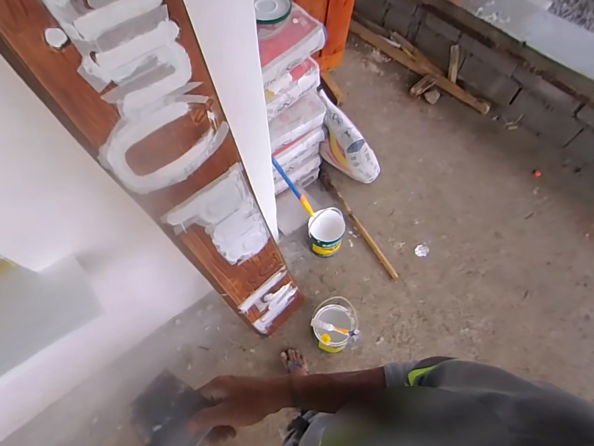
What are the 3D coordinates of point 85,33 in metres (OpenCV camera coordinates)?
(-0.269, -0.241, 0.427)

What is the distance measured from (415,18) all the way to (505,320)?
6.293ft

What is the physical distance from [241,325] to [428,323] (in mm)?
818

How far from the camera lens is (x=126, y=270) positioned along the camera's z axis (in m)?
1.36

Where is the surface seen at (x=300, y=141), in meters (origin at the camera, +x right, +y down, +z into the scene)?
(0.015, -0.350, 1.442)

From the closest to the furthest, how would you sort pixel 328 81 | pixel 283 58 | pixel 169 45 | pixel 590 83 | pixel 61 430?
1. pixel 169 45
2. pixel 283 58
3. pixel 61 430
4. pixel 590 83
5. pixel 328 81

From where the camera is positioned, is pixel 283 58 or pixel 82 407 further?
pixel 82 407

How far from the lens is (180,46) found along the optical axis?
51.1 centimetres

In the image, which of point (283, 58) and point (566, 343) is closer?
point (283, 58)

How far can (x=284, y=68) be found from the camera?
3.685ft

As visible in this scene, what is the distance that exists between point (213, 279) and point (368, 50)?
213.3cm

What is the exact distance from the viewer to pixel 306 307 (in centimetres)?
155.0

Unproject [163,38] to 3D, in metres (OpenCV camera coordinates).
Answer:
(-0.194, -0.269, 0.490)

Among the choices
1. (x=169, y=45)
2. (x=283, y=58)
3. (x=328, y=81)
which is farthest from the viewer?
(x=328, y=81)

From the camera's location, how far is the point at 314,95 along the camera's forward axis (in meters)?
1.38

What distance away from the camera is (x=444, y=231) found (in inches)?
70.94

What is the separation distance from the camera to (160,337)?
1.40 metres

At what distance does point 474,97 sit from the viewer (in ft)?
6.76

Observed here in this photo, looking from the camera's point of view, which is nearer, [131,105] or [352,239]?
[131,105]

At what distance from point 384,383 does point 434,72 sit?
2.26m

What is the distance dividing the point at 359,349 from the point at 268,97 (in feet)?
3.54

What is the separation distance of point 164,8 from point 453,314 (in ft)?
4.97

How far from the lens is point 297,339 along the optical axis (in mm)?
1482
